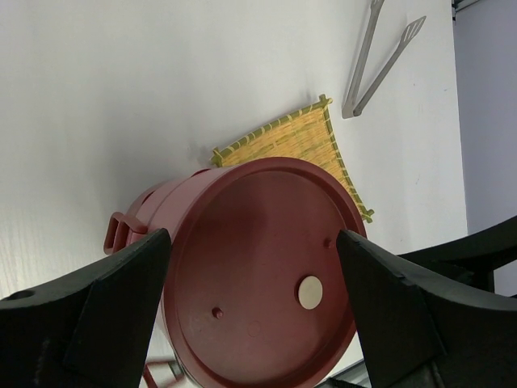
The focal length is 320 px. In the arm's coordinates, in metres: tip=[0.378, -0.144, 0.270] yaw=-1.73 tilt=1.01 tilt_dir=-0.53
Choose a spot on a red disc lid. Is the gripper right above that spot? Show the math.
Red disc lid: pixel (257, 234)
Spot straight below the gripper: (226, 233)
Offset right in the image ≈ 0.021 m
Offset up in the image ≈ -0.002 m
Image right, in the arm's axes = (cos(yaw), sin(yaw)) = (cos(-1.73), sin(-1.73)) = (-0.159, -0.987)
Image up, in the arm's axes = (-sin(yaw), cos(yaw)) = (0.987, -0.159)
Move = offset right * image right + offset up * image up = 0.021 * (-0.159, -0.987) + (-0.002) * (0.987, -0.159) = (-0.005, -0.020) m
Goal = tip + move = (0.378, -0.144) + (-0.005, -0.020) = (0.373, -0.164) m
Distance to move = sqrt((-0.005)^2 + (-0.020)^2) = 0.021 m
Lined up (within 0.02 m)? 0.021 >= 0.02, so no
